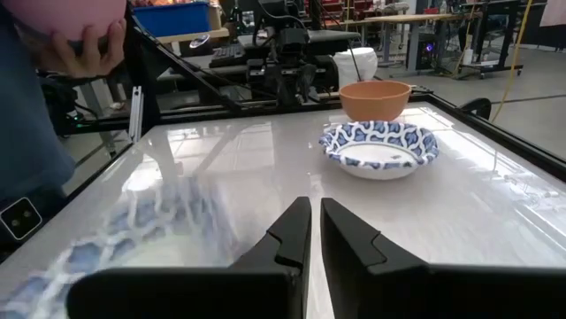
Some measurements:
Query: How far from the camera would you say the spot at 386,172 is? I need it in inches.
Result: 16 inches
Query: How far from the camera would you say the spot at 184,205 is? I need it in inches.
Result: 17 inches
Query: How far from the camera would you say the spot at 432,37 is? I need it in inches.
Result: 201 inches
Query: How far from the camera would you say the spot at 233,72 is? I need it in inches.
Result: 44 inches
